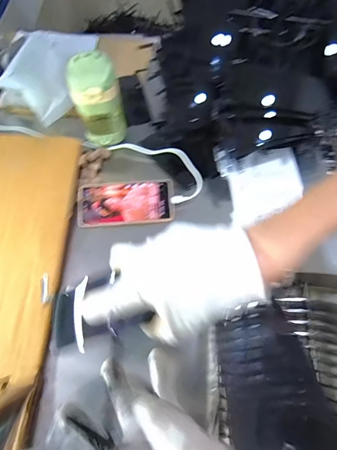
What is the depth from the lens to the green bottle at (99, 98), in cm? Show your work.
Edges: (86, 52), (108, 146)
Real size across the view ≈ 17.3 cm
Apparent size = sqrt((108 - 86)^2 + (146 - 52)^2) = 97 px
Focal length ≈ 290 px
Depth = focal length * real size / apparent size = 290 * 17.3 / 97 = 51.7 cm
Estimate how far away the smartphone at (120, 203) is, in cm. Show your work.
Edges: (77, 211), (173, 205)
Real size across the view ≈ 16.9 cm
Apparent size = sqrt((173 - 77)^2 + (211 - 205)^2) = 96 px
Depth = focal length * real size / apparent size = 290 * 16.9 / 96 = 51.1 cm
